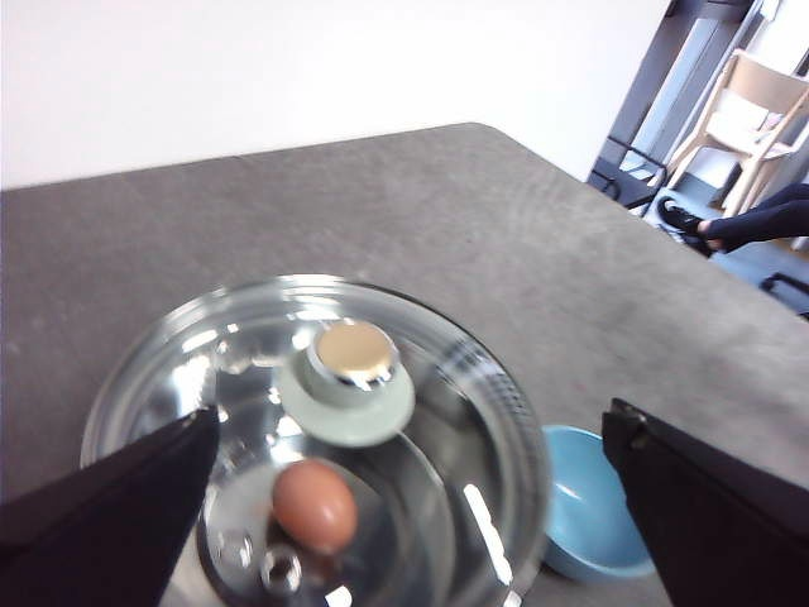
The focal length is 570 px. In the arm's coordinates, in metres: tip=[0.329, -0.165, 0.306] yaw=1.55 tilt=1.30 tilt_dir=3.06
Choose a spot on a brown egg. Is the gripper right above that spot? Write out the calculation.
Brown egg: pixel (314, 507)
Going straight down, the gripper lands: below the image
Offset right in the image ≈ -0.014 m
Offset up in the image ≈ 0.112 m
Image right, in the arm's axes = (cos(yaw), sin(yaw)) = (cos(1.55), sin(1.55)) = (0.021, 1.000)
Image up, in the arm's axes = (-sin(yaw), cos(yaw)) = (-1.000, 0.021)
Move = offset right × image right + offset up × image up = -0.014 × (0.021, 1.000) + 0.112 × (-1.000, 0.021) = (-0.112, -0.012) m
Goal = tip + move = (0.329, -0.165) + (-0.112, -0.012) = (0.217, -0.177) m
Distance to move = √((-0.112)² + (-0.012)²) = 0.113 m
Lined up (within 0.02 m)? 0.113 ≥ 0.02, so no
